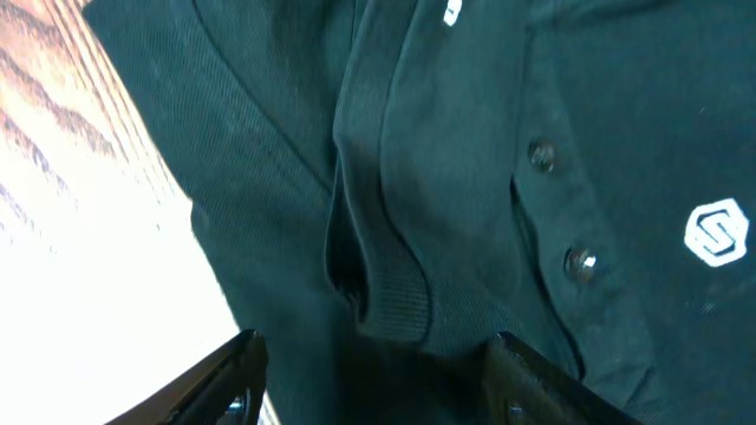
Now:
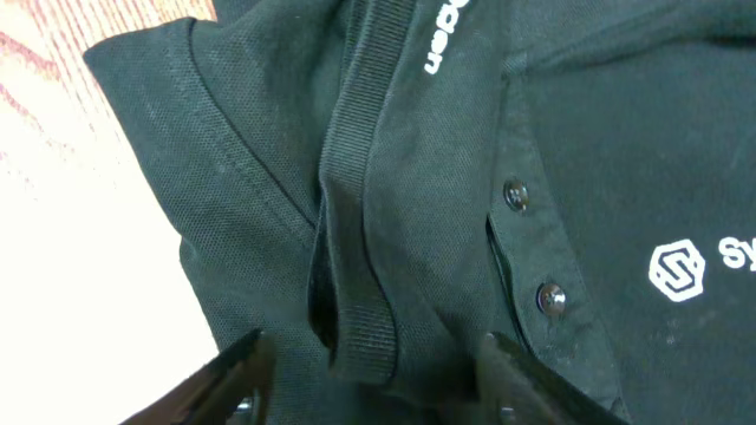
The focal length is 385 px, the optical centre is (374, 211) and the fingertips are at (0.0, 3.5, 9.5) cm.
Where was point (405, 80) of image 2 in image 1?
[423, 31]
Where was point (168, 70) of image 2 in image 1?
[170, 22]
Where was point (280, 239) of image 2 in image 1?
[294, 203]
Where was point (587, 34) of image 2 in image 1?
out of view
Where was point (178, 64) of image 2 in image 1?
[181, 15]
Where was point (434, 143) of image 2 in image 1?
[454, 100]
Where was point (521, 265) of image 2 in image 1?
[548, 228]
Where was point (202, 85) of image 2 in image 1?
[207, 37]
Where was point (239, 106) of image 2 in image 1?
[246, 60]
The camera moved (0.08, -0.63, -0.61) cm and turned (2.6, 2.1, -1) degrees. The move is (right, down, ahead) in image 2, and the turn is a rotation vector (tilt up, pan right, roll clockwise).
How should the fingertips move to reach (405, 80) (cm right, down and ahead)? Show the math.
Match in image 1: (423, 31)
Lens distortion: small
Corrected for the turn = (423, 31) rotated by (-2.6, -2.1, 1) degrees = (411, 53)
Disparity in y = 53 - 80 = -27 px
Pixels from centre = 53 - 211 = -158 px
Depth = (focal length * move down - pixels from centre * move ahead) / disparity = (385 * (-0.63) - (-158) * (-0.61)) / (-27) = (-242.55 - 96.38) / (-27) = -338.93 / (-27) = 12.6 cm
Right of the camera = (x - centre x) * depth / focal length = (405 - 374) * 12.6 / 385 = 1.0 cm
Down from the camera = (y - centre y) * depth / focal length = (80 - 211) * 12.6 / 385 = -4.3 cm
Offset = (right, down, depth) - fingertips = (1.0, -4.3, 12.6) - (0.0, 3.5, 9.5) = (1.0, -7.8, 3.1) cm
If I closed now, would that point be between the fingertips? no
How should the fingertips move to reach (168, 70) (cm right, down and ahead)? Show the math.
Match in image 1: (170, 22)
Lens distortion: small
Corrected for the turn = (170, 22) rotated by (-2.6, -2.1, 1) degrees = (159, 36)
Disparity in y = 36 - 70 = -34 px
Pixels from centre = 36 - 211 = -175 px
Depth = (focal length * move down - pixels from centre * move ahead) / disparity = (385 * (-0.63) - (-175) * (-0.61)) / (-34) = (-242.55 - 106.75) / (-34) = -349.3 / (-34) = 10.3 cm
Right of the camera = (x - centre x) * depth / focal length = (168 - 374) * 10.3 / 385 = -5.5 cm
Down from the camera = (y - centre y) * depth / focal length = (70 - 211) * 10.3 / 385 = -3.8 cm
Offset = (right, down, depth) - fingertips = (-5.5, -3.8, 10.3) - (0.0, 3.5, 9.5) = (-5.5, -7.3, 0.8) cm
If I closed now, would that point be between the fingertips? no
